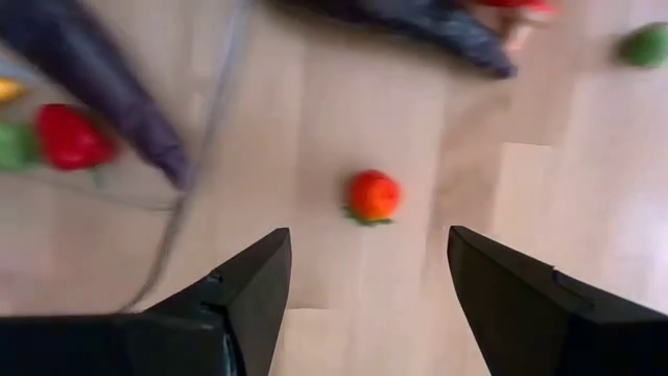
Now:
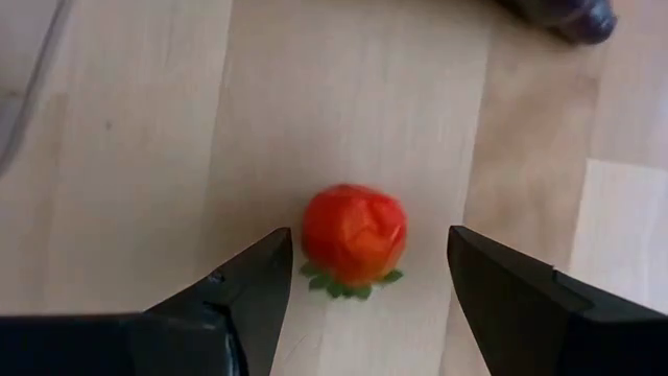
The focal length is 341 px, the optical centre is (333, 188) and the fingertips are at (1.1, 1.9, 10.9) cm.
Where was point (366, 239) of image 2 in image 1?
[380, 199]
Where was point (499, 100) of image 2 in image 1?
[453, 114]
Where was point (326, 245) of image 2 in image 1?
[362, 203]
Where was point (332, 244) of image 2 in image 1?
[365, 202]
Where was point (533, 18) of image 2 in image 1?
[469, 66]
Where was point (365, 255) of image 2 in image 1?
[380, 207]
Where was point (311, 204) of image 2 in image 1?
[351, 180]
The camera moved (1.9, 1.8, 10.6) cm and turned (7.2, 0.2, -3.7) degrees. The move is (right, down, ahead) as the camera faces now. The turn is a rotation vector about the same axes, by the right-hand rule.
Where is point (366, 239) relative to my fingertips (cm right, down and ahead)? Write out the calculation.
In image 1: (380, 199)
Lens distortion: small, but the shift is too small to rely on once the turn is undone
Depth by eye: about 9.6 cm
Right of the camera = (x - centre x) * depth / focal length = (366 - 333) * 9.6 / 341 = 0.9 cm
Down from the camera = (y - centre y) * depth / focal length = (239 - 188) * 9.6 / 341 = 1.4 cm
From the fingertips = (right, down, depth) - fingertips = (0.9, 1.4, 9.6) - (1.1, 1.9, 10.9) = (-0.2, -0.5, -1.3) cm
Between the fingers? yes
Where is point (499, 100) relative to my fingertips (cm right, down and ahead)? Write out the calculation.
In image 1: (453, 114)
Lens distortion: small
Corrected for the turn = (453, 114) rotated by (-7.2, -0.2, 3.7) degrees = (453, 166)
Shift in y = 166 - 100 = 66 px
Pixels from centre = 166 - 188 = -22 px
Depth = (focal length * move down - pixels from centre * move ahead) / shift = (341 * 1.8 - (-22) * 10.6) / 66 = (613.8 - (-233.2)) / 66 = 847 / 66 = 12.8 cm
Right of the camera = (x - centre x) * depth / focal length = (499 - 333) * 12.8 / 341 = 6.2 cm
Down from the camera = (y - centre y) * depth / focal length = (100 - 188) * 12.8 / 341 = -3.3 cm
From the fingertips = (right, down, depth) - fingertips = (6.2, -3.3, 12.8) - (1.1, 1.9, 10.9) = (5.1, -5.2, 1.9) cm
Between the fingers? no
